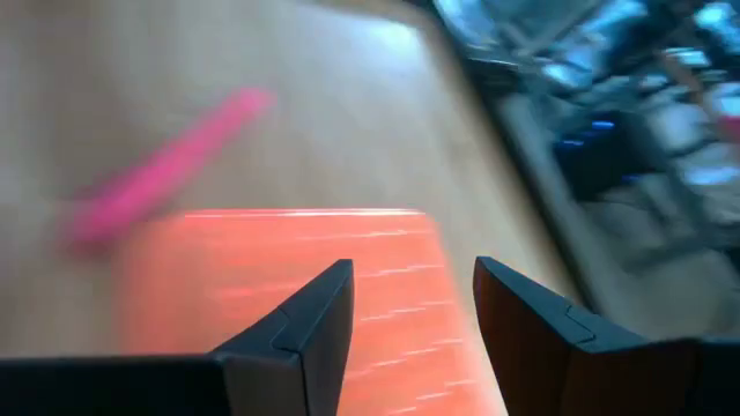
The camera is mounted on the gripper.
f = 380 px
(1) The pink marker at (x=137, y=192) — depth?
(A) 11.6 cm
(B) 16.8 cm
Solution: B
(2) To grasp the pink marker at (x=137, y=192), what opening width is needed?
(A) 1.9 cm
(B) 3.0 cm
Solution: A
